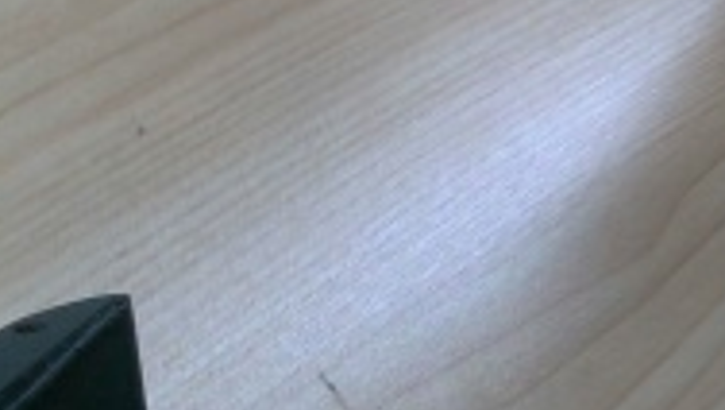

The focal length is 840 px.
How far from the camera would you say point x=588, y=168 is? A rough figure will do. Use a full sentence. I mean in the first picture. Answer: Point x=588, y=168 appears at a camera distance of 7 inches.
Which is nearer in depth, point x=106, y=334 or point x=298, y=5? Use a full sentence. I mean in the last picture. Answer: Comparing point x=106, y=334 with point x=298, y=5, the nearer to the camera is point x=106, y=334.
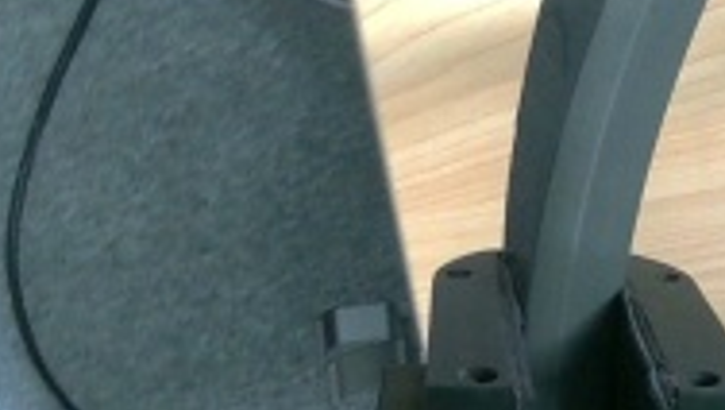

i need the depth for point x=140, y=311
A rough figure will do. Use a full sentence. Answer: The camera sees point x=140, y=311 at a depth of 39 inches.
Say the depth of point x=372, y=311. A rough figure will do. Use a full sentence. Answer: In this image, the depth of point x=372, y=311 is roughly 18 inches.
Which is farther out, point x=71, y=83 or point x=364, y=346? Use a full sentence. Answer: Comparing how far point x=71, y=83 and point x=364, y=346 are from the camera, the farther is point x=71, y=83.
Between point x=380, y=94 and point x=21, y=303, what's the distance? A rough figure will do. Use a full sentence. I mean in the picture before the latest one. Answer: From point x=380, y=94 to point x=21, y=303 it is 3 inches.
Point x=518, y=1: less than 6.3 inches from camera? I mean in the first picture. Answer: No
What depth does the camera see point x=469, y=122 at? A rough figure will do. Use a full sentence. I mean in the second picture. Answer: The image puts point x=469, y=122 at a depth of 13 inches.
